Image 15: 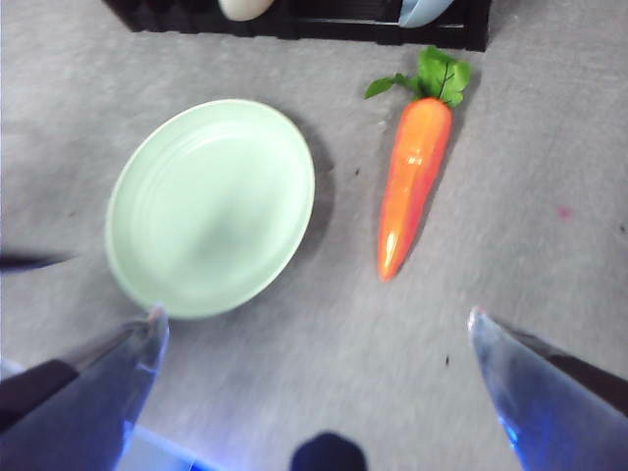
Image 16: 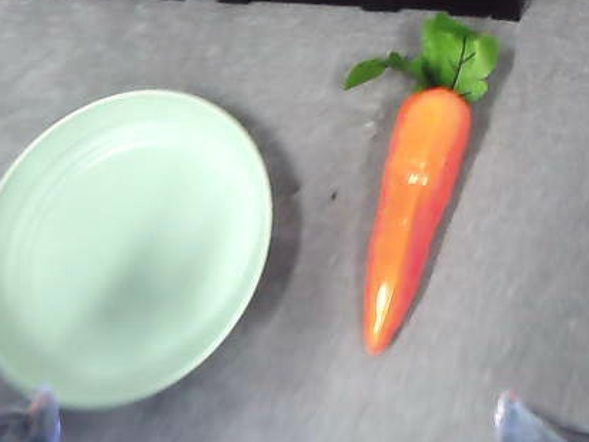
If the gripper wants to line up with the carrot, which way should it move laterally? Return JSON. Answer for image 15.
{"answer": "right"}
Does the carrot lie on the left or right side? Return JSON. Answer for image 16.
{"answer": "right"}
